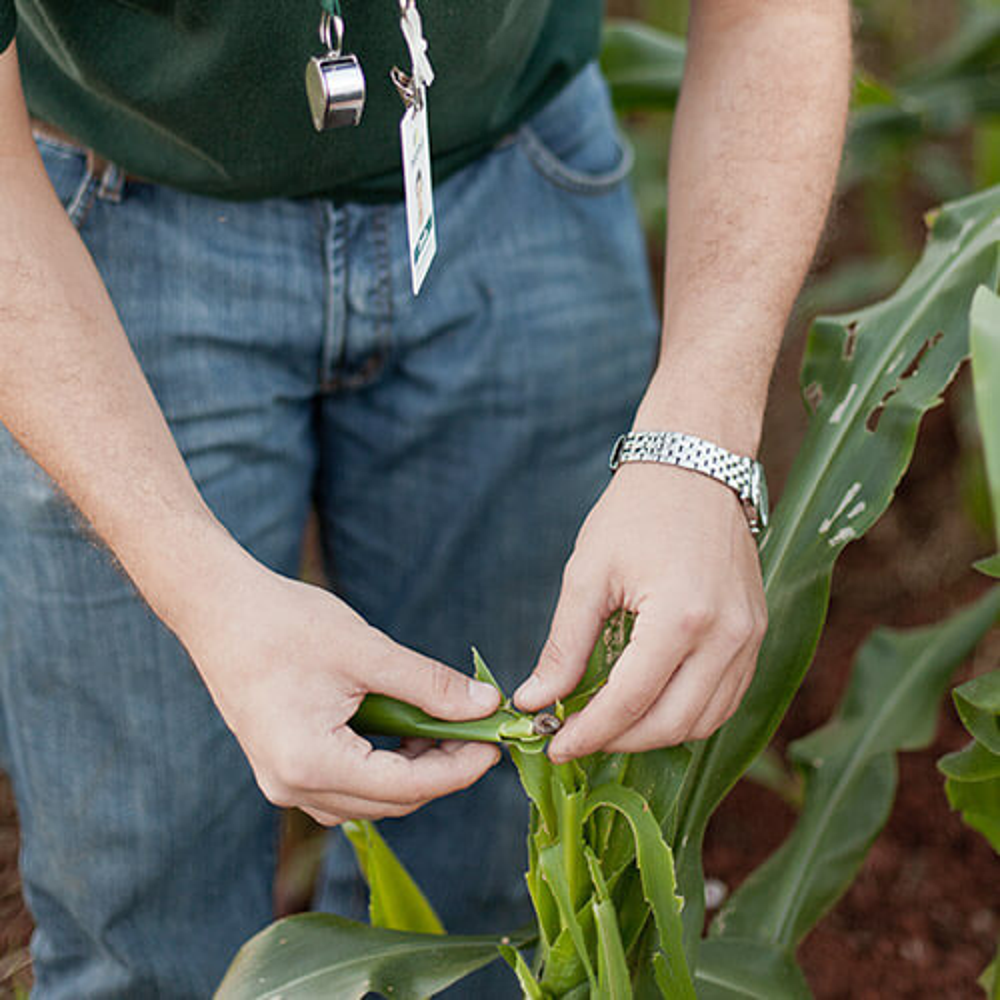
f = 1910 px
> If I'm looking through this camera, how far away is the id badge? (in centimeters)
Roughly 82.2 cm from the viewpoint.
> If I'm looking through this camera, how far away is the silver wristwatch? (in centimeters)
Roughly 81.6 cm from the viewpoint.
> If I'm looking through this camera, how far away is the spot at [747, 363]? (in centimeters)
Roughly 86.1 cm from the viewpoint.
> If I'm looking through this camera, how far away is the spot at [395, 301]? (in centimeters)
Roughly 100.4 cm from the viewpoint.
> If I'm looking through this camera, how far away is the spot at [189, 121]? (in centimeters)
Roughly 91.3 cm from the viewpoint.
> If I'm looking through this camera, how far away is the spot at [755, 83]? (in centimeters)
Roughly 91.3 cm from the viewpoint.
